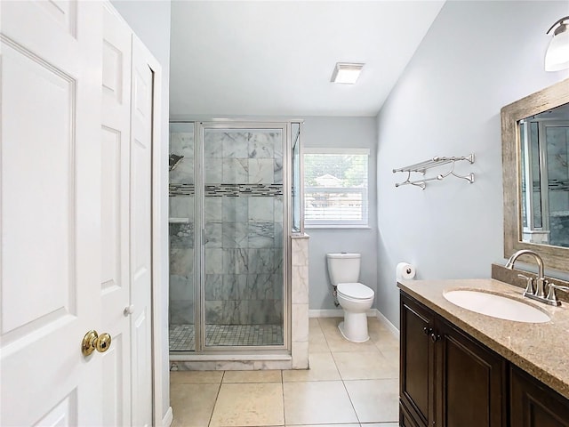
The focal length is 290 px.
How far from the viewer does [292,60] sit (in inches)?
104

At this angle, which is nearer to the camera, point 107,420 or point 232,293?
point 107,420

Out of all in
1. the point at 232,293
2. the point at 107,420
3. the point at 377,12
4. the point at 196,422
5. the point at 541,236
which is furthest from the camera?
the point at 232,293

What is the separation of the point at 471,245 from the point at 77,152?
212 centimetres

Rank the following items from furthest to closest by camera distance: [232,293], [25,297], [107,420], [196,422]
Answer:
[232,293] → [196,422] → [107,420] → [25,297]

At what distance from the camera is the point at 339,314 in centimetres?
343

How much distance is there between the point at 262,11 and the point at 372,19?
86 centimetres

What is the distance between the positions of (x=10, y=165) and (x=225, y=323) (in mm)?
2407

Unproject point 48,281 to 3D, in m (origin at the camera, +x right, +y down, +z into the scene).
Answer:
(-0.54, 0.16, 0.66)

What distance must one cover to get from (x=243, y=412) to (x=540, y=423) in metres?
1.60

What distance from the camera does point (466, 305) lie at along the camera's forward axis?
1.42 meters

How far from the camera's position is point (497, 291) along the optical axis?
1.39 m

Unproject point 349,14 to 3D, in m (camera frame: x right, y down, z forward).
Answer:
(0.50, -1.53, 2.21)

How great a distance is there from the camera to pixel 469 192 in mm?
1882

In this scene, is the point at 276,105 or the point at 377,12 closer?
the point at 377,12

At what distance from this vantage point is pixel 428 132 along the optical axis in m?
2.34

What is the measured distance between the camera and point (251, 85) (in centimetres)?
293

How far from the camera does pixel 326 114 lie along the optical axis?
11.1 feet

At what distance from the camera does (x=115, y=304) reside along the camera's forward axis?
1.13m

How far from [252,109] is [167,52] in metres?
1.53

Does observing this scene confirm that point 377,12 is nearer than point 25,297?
No

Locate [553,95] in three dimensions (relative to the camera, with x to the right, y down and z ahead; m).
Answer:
(1.22, -0.53, 1.30)

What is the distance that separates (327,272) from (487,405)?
8.08ft
